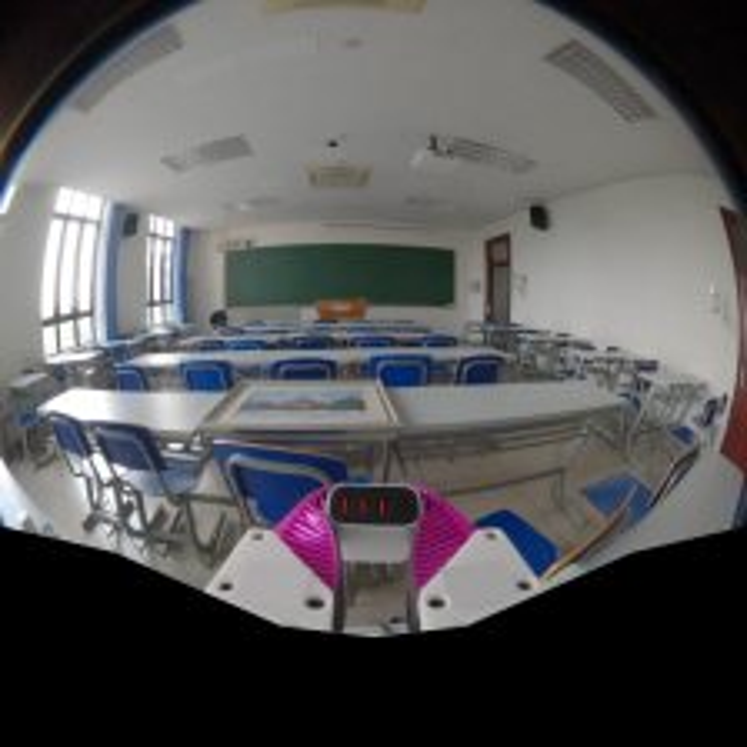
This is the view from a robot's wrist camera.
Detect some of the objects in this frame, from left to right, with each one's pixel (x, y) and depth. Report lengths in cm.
- blue chair: [131, 378]; 140.5 cm
- blue curtain: [181, 241]; 502.7 cm
- blue chair: [211, 375]; 162.4 cm
- blue chair: [301, 368]; 156.8 cm
- wooden podium: [328, 308]; 519.3 cm
- green chalkboard: [391, 275]; 660.6 cm
- blue chair: [405, 368]; 172.8 cm
- white projector: [438, 161]; 243.4 cm
- blue chair: [471, 371]; 177.4 cm
- brown door: [498, 251]; 577.7 cm
- black speaker: [538, 215]; 395.3 cm
- blue chair: [538, 551]; 66.7 cm

